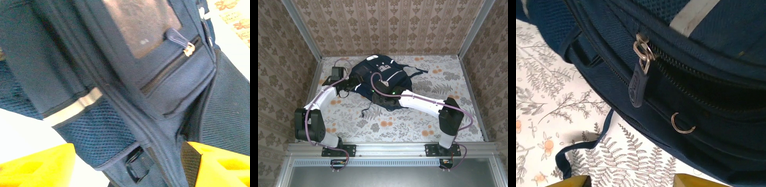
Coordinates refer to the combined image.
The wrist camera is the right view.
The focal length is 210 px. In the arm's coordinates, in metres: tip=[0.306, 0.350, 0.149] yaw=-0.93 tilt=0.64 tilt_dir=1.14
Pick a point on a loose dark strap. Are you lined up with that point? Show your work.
Loose dark strap: pixel (577, 147)
Where the gripper would land, going straight down: (672, 151)
Offset right in the image ≈ -0.105 m
Offset up in the image ≈ 0.003 m
Image right, in the arm's axes = (cos(yaw), sin(yaw)) = (cos(-0.93), sin(-0.93)) = (0.598, -0.802)
Image up, in the arm's axes = (-sin(yaw), cos(yaw)) = (0.802, 0.598)
Move = offset right * image right + offset up * image up = -0.105 * (0.598, -0.802) + 0.003 * (0.802, 0.598) = (-0.060, 0.086) m
Target = tip + move = (0.306, 0.350) + (-0.060, 0.086) = (0.246, 0.436) m
Length of the move = sqrt((-0.060)^2 + 0.086^2) = 0.105 m
Lined up (within 0.02 m)? 0.105 >= 0.02, so no
